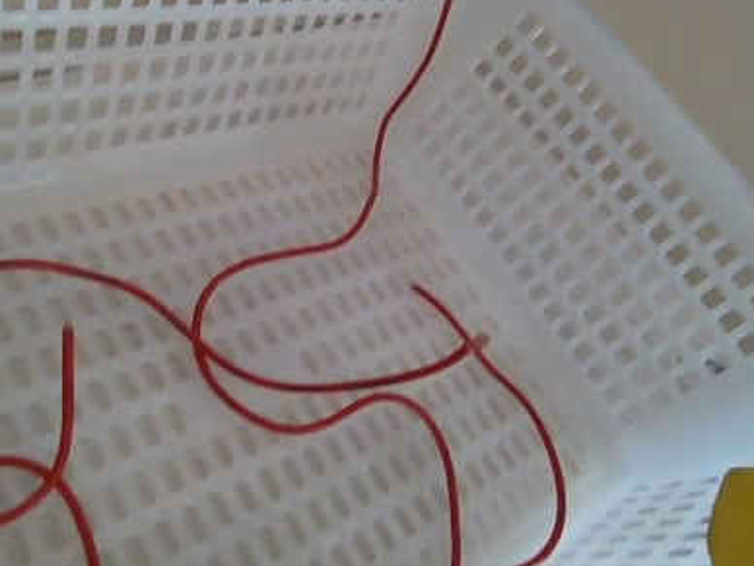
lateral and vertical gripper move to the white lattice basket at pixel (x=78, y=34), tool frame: left: 7.9 cm / up: 2.1 cm
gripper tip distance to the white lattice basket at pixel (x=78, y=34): 20.0 cm
